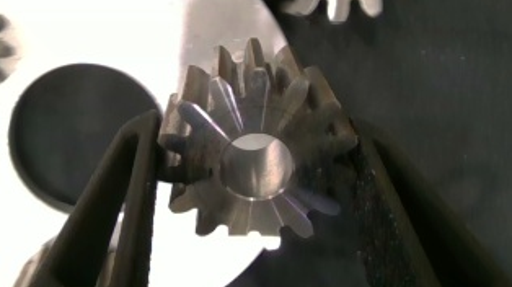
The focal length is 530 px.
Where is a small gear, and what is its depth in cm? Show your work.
Position in the image: (256, 129)
Edge pixels: (160, 135), (356, 139)
Apparent size = sqrt((356 - 160)^2 + (139 - 135)^2) = 196 px
Physical size: about 3.9 cm
Depth = focal length * physical size / apparent size = 530 * 3.9 / 196 = 10.5 cm
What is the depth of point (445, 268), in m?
0.087
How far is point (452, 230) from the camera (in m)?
0.088
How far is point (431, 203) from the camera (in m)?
0.094
